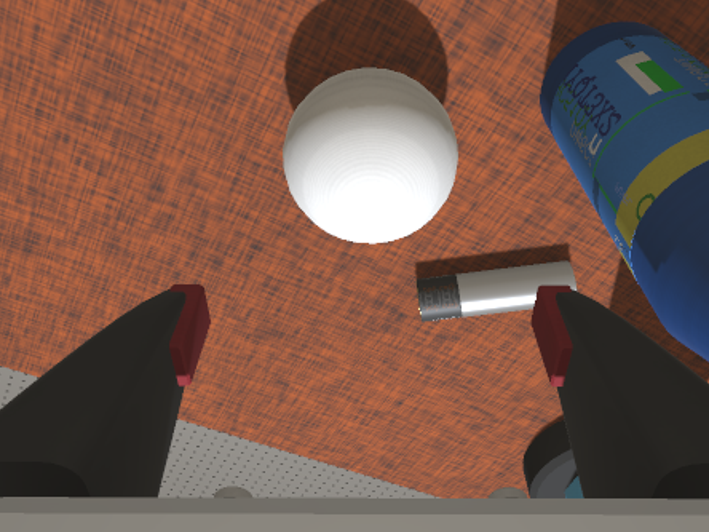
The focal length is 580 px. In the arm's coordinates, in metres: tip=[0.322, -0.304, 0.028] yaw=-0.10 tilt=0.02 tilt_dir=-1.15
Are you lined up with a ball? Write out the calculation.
Ball: at (369, 155)
Spot straight below the gripper: (369, 198)
Gap right in the picture ~ 0.001 m
Gap up in the picture ~ 0.012 m
Picture right, in the arm's axes = (cos(yaw), sin(yaw)) = (cos(-0.10), sin(-0.10)) = (0.995, -0.100)
Picture up, in the arm's axes = (-sin(yaw), cos(yaw)) = (0.100, 0.995)
Move = gap right * picture right + gap up * picture up = 0.001 * (0.995, -0.100) + 0.012 * (0.100, 0.995) = (0.002, 0.012) m
New position = tip + move = (0.322, -0.304) + (0.002, 0.012) = (0.324, -0.292) m
Length of the move = sqrt(0.002**2 + 0.012**2) = 0.012 m
Lined up (within 0.02 m)? 0.012 < 0.02, so yes
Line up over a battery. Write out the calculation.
Battery: at (489, 289)
Spot straight below the gripper: (369, 198)
Gap right in the picture ~ 0.050 m
Gap up in the picture ~ -0.074 m
Picture right, in the arm's axes = (cos(yaw), sin(yaw)) = (cos(-0.10), sin(-0.10)) = (0.995, -0.100)
Picture up, in the arm's axes = (-sin(yaw), cos(yaw)) = (0.100, 0.995)
Move = gap right * picture right + gap up * picture up = 0.050 * (0.995, -0.100) + (-0.074) * (0.100, 0.995) = (0.042, -0.079) m
New position = tip + move = (0.322, -0.304) + (0.042, -0.079) = (0.364, -0.383) m
Length of the move = sqrt(0.042**2 + (-0.079)**2) = 0.089 m
Lined up before moving (within 0.02 m)? 0.089 >= 0.02, so no
